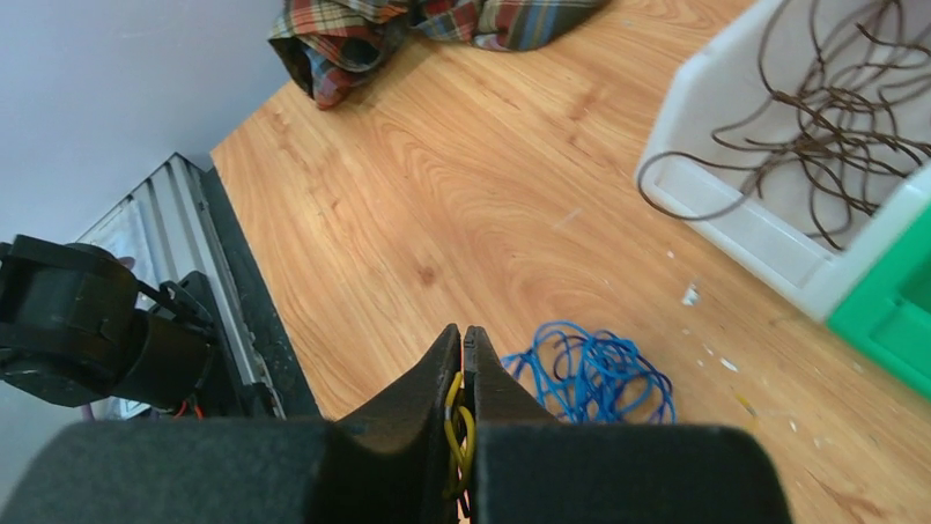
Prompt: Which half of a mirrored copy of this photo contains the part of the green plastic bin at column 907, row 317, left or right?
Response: left

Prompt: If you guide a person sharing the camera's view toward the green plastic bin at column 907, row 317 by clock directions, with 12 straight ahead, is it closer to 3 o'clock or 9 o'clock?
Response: 3 o'clock

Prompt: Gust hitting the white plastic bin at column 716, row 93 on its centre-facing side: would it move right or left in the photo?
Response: right

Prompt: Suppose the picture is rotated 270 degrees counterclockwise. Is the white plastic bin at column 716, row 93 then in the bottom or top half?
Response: bottom

